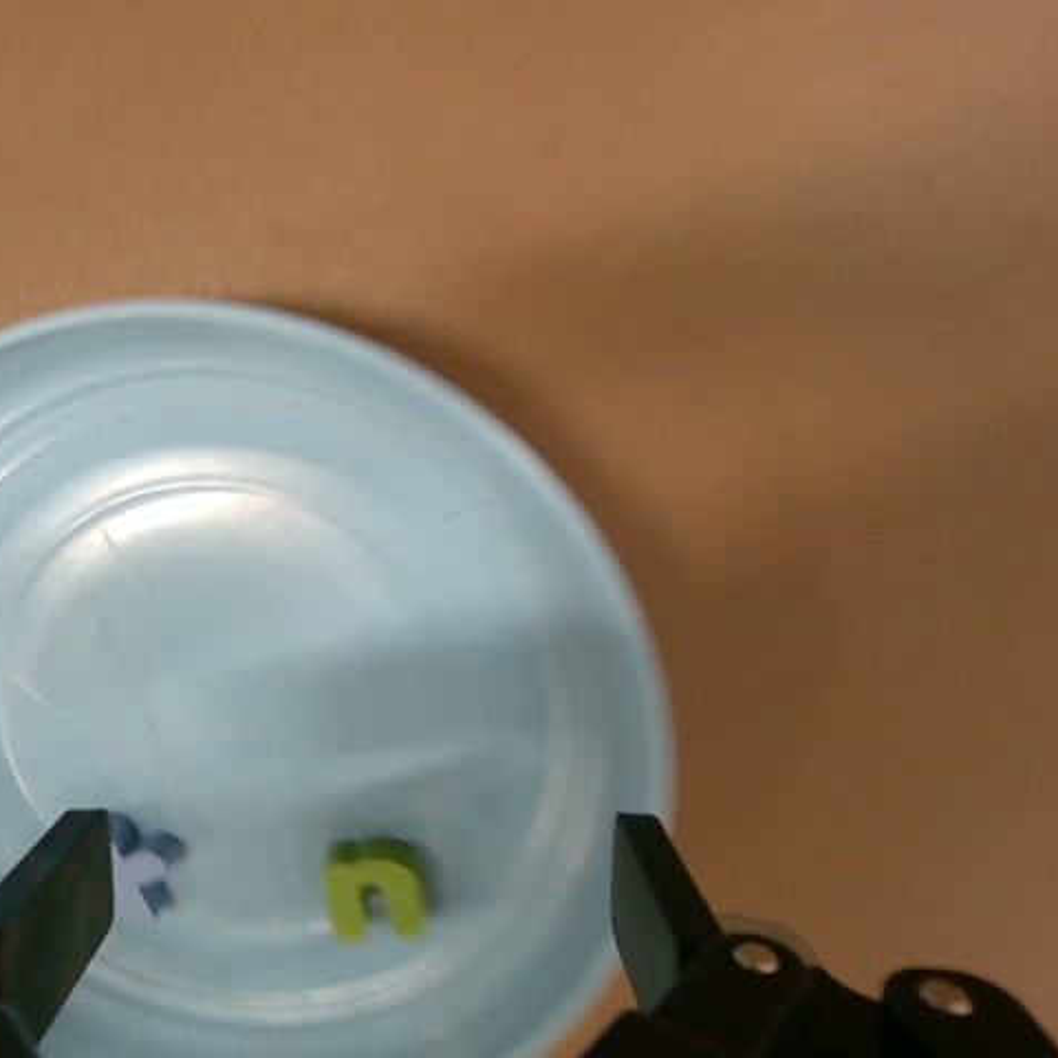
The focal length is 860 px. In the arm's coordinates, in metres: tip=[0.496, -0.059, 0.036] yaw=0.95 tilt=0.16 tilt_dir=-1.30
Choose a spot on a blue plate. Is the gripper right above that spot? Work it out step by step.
Blue plate: pixel (195, 567)
Going straight down, the gripper lands at: (387, 766)
Error right in the picture ≈ -0.043 m
Error up in the picture ≈ 0.049 m
Picture right, in the arm's axes = (cos(yaw), sin(yaw)) = (cos(0.95), sin(0.95)) = (0.582, 0.813)
Picture up, in the arm's axes = (-sin(yaw), cos(yaw)) = (-0.813, 0.582)
Move = error right * picture right + error up * picture up = -0.043 * (0.582, 0.813) + 0.049 * (-0.813, 0.582) = (-0.065, -0.006) m
Goal = tip + move = (0.496, -0.059) + (-0.065, -0.006) = (0.431, -0.065) m
Length of the move = sqrt((-0.065)^2 + (-0.006)^2) = 0.065 m
Lined up (within 0.02 m)? 0.065 >= 0.02, so no
